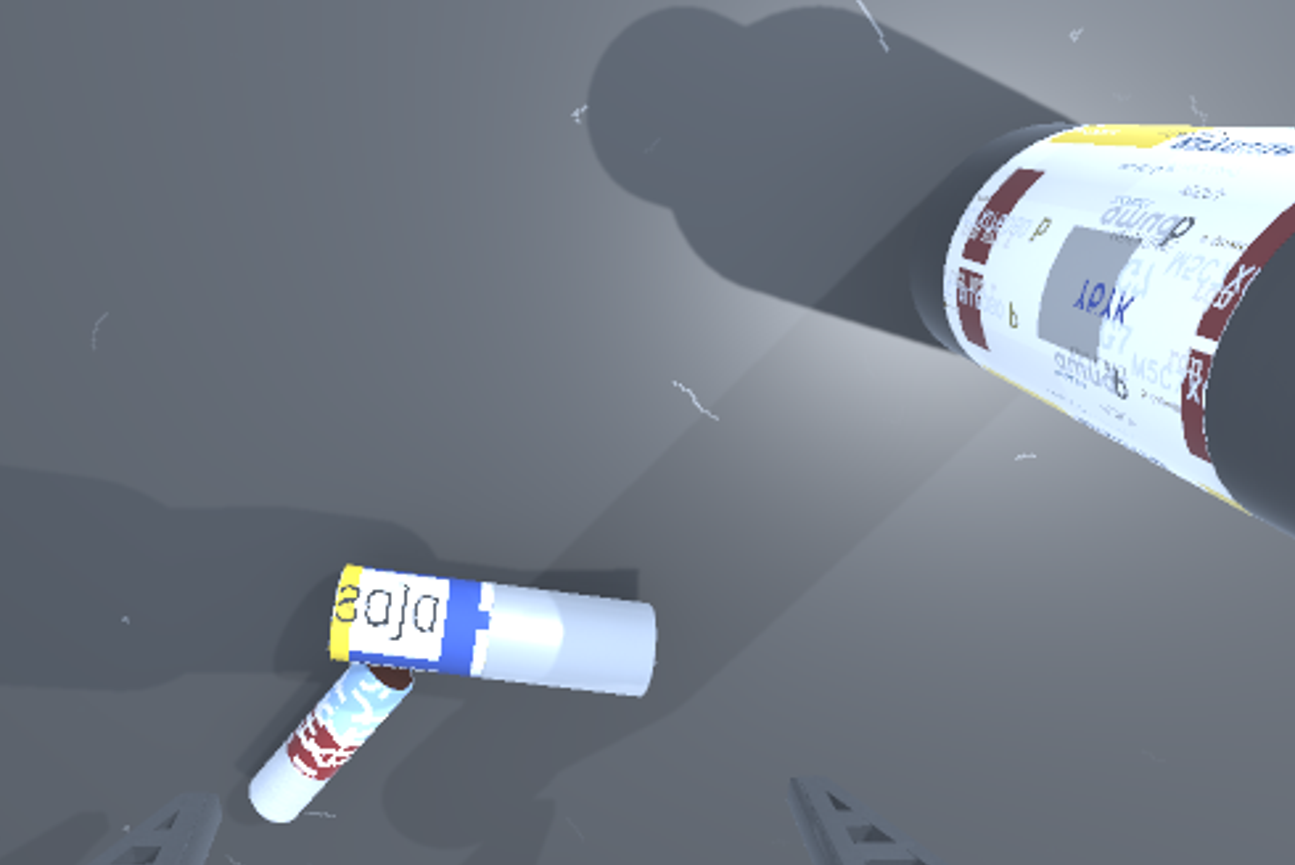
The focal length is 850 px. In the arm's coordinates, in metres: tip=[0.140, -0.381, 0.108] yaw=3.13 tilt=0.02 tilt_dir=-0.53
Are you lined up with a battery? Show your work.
Battery: at (492, 630)
Where the gripper would land: (508, 678)
Error right in the picture ≈ -0.003 m
Error up in the picture ≈ 0.012 m
Picture right, in the arm's axes = (cos(yaw), sin(yaw)) = (cos(3.13), sin(3.13)) = (-1.000, 0.012)
Picture up, in the arm's axes = (-sin(yaw), cos(yaw)) = (-0.012, -1.000)
Move = error right × picture right + error up × picture up = -0.003 × (-1.000, 0.012) + 0.012 × (-0.012, -1.000) = (0.003, -0.012) m
Goal = tip + move = (0.140, -0.381) + (0.003, -0.012) = (0.143, -0.393) m
Distance to move = √(0.003² + (-0.012)²) = 0.012 m
Lined up (within 0.02 m)? 0.012 < 0.02, so yes
